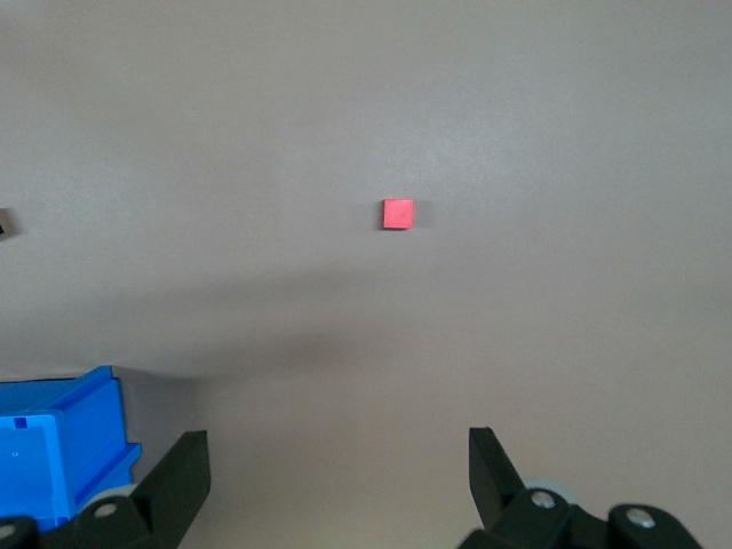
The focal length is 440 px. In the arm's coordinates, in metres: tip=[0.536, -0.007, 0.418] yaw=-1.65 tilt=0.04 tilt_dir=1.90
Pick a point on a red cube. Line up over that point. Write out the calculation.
Red cube: at (397, 208)
Spot straight below the gripper: (368, 279)
Gap right in the image ≈ 0.038 m
Gap up in the image ≈ 0.090 m
Image right, in the arm's axes = (cos(yaw), sin(yaw)) = (cos(-1.65), sin(-1.65)) = (-0.079, -0.997)
Image up, in the arm's axes = (-sin(yaw), cos(yaw)) = (0.997, -0.079)
Move = gap right × image right + gap up × image up = 0.038 × (-0.079, -0.997) + 0.090 × (0.997, -0.079) = (0.087, -0.045) m
Target = tip + move = (0.536, -0.007) + (0.087, -0.045) = (0.623, -0.052) m
Distance to move = √(0.087² + (-0.045)²) = 0.098 m
Lined up before moving (within 0.02 m)? 0.098 ≥ 0.02, so no
